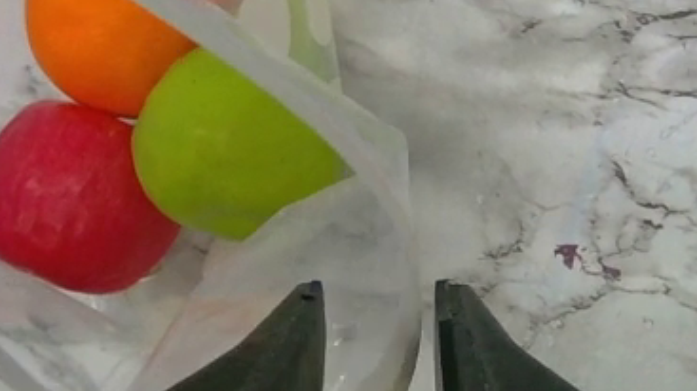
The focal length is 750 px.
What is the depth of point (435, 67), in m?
0.289
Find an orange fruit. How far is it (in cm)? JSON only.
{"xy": [101, 48], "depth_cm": 25.6}
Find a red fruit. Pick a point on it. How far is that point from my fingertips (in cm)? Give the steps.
Where the fingertips would meet: pixel (385, 304), depth: about 14.9 cm
Red fruit: pixel (69, 219), depth: about 26.5 cm
Ahead = object depth - fingertip depth = 26.5 - 14.9 = 11.6 cm
Right of the fingertips: about -11.7 cm
Down from the fingertips: about -1.5 cm
Straight-line distance = sqrt(ahead^2 + right^2 + down^2) = sqrt(11.6^2 + (-11.7)^2 + (-1.5)^2) = 16.5 cm
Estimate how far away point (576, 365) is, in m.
0.279
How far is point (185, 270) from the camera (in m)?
0.332
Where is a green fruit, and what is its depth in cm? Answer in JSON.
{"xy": [225, 154], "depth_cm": 22.1}
